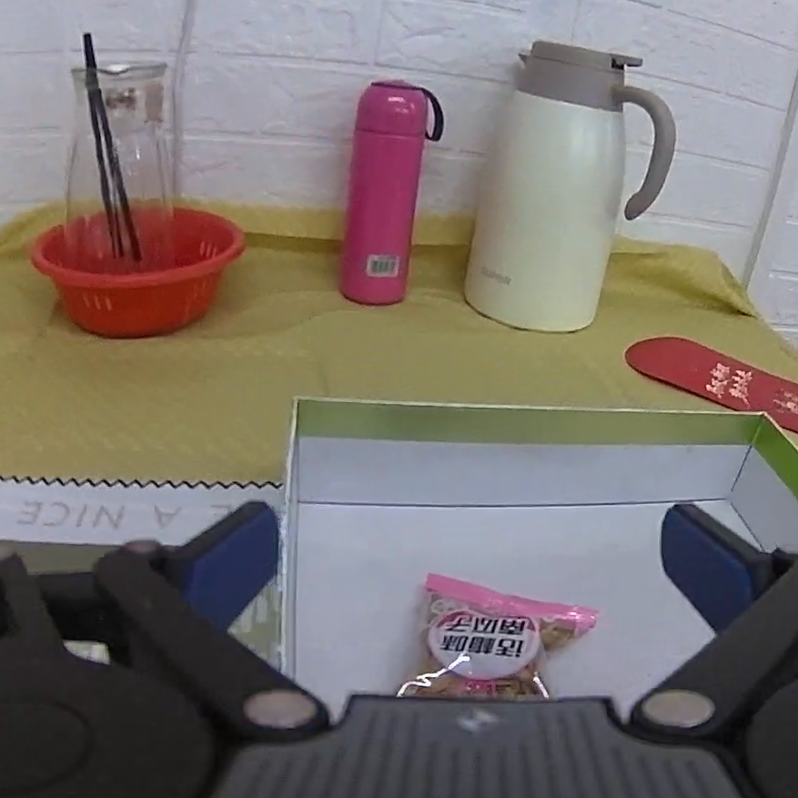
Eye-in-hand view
Reading this image like a line of English text, which would you reach first, the cream thermos jug or the red envelope?
a) the cream thermos jug b) the red envelope
Answer:
a
Measuring each object's horizontal distance from the right edge of the image, which is closer, the pink bottle located at (385, 193) or the cream thermos jug?
a) the cream thermos jug b) the pink bottle
Answer:
a
If y increases upward from the bottom of the image, is the y of the red envelope minus the y of the cream thermos jug negative or positive?
a) positive b) negative
Answer:
b
